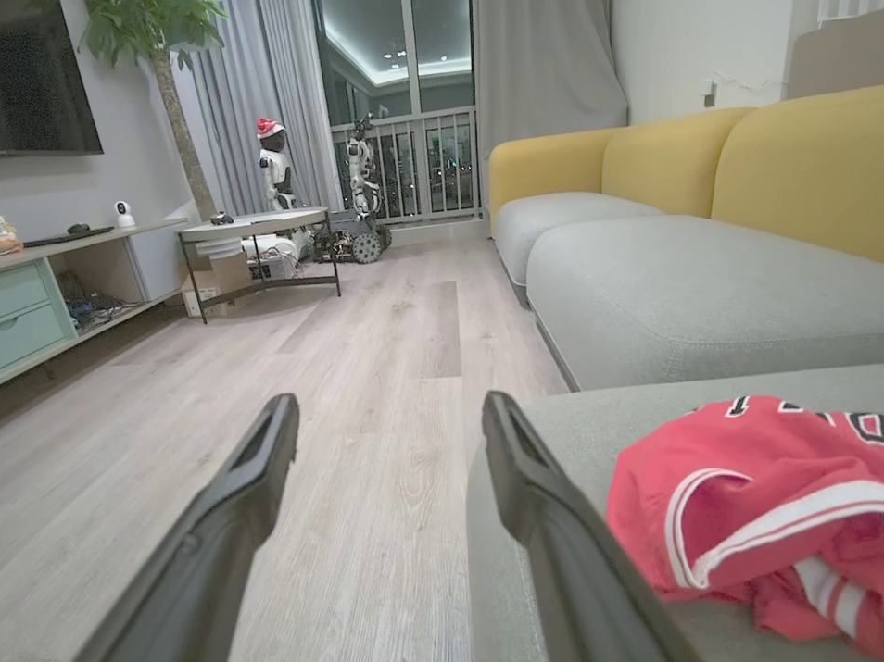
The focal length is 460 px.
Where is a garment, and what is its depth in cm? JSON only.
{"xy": [797, 512], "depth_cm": 22.3}
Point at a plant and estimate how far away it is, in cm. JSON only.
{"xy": [142, 29], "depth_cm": 243.4}
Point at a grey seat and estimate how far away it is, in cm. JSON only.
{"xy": [595, 422], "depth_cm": 48.2}
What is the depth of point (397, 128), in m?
3.86
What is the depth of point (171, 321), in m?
2.53
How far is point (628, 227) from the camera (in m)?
1.40
